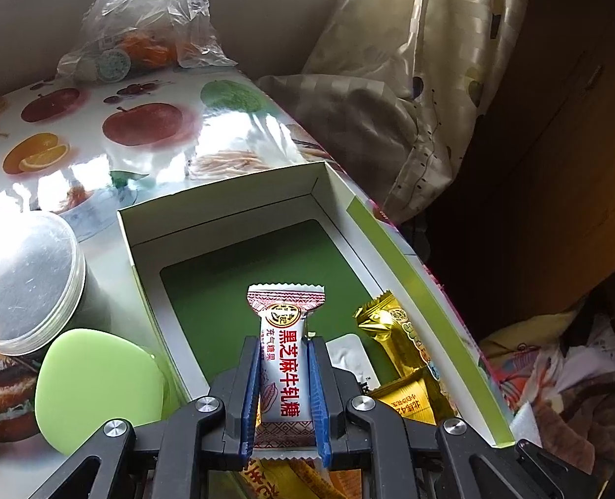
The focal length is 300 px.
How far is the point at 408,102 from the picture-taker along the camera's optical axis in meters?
0.503

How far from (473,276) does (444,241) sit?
0.156 metres

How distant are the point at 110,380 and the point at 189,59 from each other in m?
0.363

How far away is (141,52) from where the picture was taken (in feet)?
0.928

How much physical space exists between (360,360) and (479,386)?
83 millimetres

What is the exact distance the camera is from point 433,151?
1.684 feet

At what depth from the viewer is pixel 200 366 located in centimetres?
14.3

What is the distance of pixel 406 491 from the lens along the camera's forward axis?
4.6 centimetres

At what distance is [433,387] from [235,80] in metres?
0.392

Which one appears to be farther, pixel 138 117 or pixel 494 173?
pixel 494 173

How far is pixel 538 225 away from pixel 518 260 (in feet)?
0.395

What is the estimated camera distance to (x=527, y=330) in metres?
0.675

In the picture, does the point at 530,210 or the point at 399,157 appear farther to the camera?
the point at 530,210

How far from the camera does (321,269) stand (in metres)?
0.203

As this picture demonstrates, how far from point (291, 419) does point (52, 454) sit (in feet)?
0.433

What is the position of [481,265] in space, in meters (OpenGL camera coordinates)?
(0.537, -0.039, -0.823)

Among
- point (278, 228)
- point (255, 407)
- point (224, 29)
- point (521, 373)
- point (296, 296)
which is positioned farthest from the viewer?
point (521, 373)

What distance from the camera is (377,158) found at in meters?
0.533

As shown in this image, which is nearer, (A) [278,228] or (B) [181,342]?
(B) [181,342]

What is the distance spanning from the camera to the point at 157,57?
0.992 ft

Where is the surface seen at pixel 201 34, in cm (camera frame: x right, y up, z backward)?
(-11.9, 26.3, -28.0)

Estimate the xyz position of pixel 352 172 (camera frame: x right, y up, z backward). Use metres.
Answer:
(0.085, 0.142, -0.543)

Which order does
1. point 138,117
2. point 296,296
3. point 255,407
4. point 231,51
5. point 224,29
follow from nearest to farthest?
point 255,407 → point 296,296 → point 138,117 → point 224,29 → point 231,51
